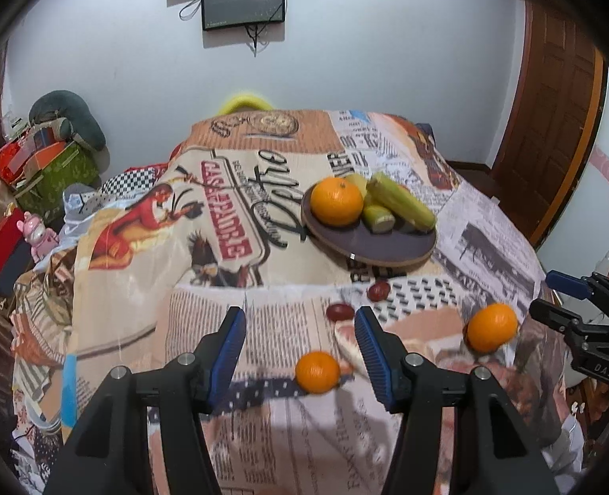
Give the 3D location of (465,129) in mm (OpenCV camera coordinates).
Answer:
(1279, -937, 1454)

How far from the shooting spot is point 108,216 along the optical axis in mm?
281

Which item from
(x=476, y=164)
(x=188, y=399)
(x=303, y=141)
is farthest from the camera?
(x=476, y=164)

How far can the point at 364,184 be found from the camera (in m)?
0.344

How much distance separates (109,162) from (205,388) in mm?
1650

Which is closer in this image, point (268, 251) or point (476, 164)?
point (268, 251)

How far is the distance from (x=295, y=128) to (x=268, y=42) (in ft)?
2.716

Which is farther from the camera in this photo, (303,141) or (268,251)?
(303,141)

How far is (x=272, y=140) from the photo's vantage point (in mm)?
496

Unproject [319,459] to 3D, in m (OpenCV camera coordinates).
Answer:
(0.012, 0.158, 0.131)

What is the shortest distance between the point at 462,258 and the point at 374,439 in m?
0.271

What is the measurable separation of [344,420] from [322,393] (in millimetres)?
31

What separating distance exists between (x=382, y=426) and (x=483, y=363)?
0.146 metres

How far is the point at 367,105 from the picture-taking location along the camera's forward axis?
1254 millimetres

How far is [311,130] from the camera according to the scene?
0.549 m

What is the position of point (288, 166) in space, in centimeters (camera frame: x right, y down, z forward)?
(-3.1, -15.4, 44.8)

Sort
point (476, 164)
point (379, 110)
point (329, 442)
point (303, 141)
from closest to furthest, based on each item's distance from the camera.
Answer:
point (329, 442) < point (303, 141) < point (379, 110) < point (476, 164)

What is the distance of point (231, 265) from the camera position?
265mm

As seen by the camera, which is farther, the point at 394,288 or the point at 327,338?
the point at 394,288

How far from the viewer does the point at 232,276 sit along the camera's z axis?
0.259 meters

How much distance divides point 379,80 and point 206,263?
1.436 meters

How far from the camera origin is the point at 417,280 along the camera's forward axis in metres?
0.268

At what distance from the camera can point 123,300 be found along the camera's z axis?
0.226 m
